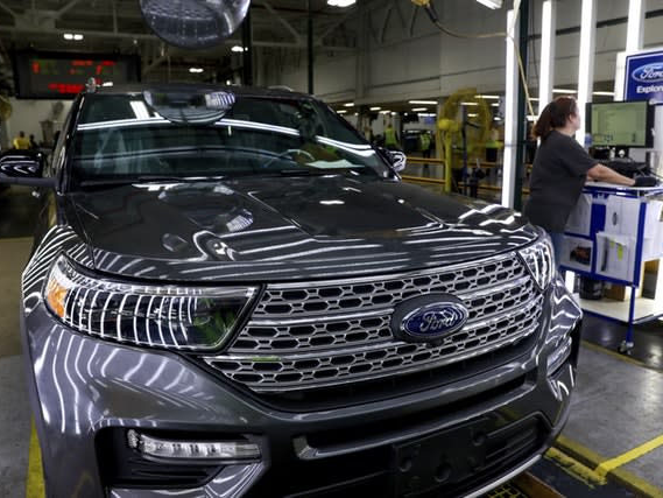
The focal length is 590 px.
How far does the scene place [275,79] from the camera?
25.4m

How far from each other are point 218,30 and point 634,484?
4.07 meters

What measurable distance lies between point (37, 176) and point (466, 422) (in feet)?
6.47

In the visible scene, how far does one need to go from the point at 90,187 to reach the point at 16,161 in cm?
45

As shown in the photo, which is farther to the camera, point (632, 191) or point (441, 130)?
point (441, 130)

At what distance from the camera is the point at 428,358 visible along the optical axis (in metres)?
1.49

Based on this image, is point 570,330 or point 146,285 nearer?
point 146,285

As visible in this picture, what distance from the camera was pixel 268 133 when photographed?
8.89 ft

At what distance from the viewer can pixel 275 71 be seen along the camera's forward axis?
998 inches

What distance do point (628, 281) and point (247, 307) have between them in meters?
3.18

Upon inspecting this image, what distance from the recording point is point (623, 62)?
4.55 meters

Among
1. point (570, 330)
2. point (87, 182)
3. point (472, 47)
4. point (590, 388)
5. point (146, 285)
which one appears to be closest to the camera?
point (146, 285)

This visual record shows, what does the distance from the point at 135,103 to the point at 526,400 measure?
2.03 m

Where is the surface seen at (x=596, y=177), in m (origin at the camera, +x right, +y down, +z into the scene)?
(1.69, -0.45, 3.72)

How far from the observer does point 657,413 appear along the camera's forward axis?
281cm

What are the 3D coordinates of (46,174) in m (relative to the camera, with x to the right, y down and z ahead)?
(-1.58, -0.41, 3.30)

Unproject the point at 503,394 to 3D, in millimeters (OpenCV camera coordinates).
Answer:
(485, 409, 1640)

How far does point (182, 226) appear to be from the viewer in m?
1.65

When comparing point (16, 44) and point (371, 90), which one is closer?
point (371, 90)

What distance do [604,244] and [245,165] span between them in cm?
259

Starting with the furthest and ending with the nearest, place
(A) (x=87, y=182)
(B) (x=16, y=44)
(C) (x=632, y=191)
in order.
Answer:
(B) (x=16, y=44)
(C) (x=632, y=191)
(A) (x=87, y=182)

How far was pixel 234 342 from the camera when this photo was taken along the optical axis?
1.32m

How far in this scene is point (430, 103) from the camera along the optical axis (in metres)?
19.6
